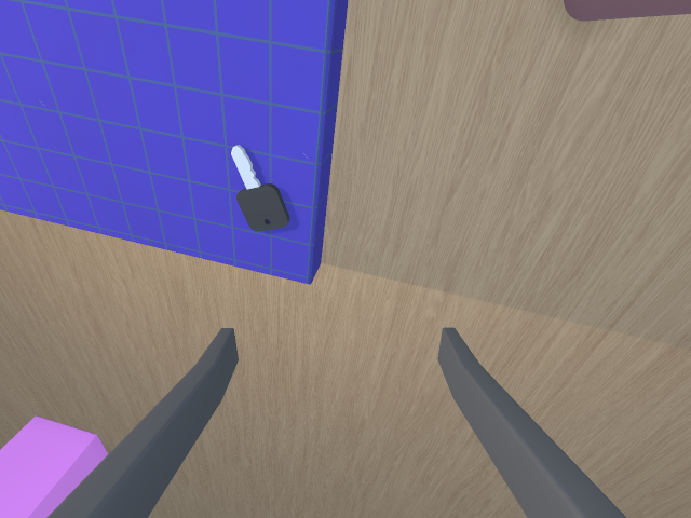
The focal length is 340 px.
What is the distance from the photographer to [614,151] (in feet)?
2.225

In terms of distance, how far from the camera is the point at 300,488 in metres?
1.891

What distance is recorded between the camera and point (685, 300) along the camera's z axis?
2.681 feet

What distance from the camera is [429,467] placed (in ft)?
4.868

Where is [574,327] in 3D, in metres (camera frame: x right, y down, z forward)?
(0.627, 0.187, 0.926)

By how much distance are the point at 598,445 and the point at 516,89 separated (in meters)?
1.224

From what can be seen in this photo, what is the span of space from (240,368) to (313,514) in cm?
132.2

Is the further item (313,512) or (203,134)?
(313,512)

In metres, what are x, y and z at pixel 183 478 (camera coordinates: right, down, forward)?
(-1.056, 1.427, 2.201)

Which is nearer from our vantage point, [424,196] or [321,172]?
[321,172]

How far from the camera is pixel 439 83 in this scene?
2.225ft

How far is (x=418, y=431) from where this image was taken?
135.0 centimetres

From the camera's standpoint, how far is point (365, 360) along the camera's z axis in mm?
1186

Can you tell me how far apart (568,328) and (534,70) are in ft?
2.207

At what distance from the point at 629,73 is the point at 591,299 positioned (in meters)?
0.522

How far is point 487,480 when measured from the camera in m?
1.441

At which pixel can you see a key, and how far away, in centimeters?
[258, 196], 19.9 centimeters

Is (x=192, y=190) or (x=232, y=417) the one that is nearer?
(x=192, y=190)
